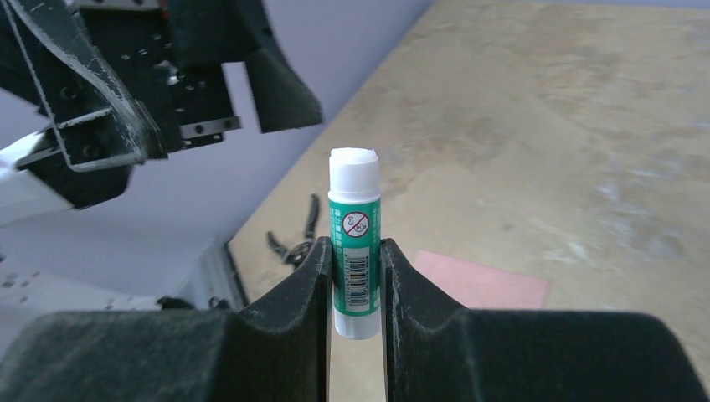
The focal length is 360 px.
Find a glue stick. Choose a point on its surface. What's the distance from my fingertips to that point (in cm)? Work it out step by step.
Where the fingertips would meet: at (357, 270), depth ≈ 14.8 cm
Glue stick: at (353, 194), depth ≈ 12.6 cm
Forward = object depth - fingertip depth = 12.6 - 14.8 = -2.2 cm
Right of the fingertips ≈ -0.1 cm
Down from the fingertips ≈ -3.0 cm
Distance = √(forward² + right² + down²) = √((-2.2)² + (-0.1)² + (-3.0)²) = 3.7 cm
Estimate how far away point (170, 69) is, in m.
0.229
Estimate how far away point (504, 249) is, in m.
0.417
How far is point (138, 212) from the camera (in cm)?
73.0
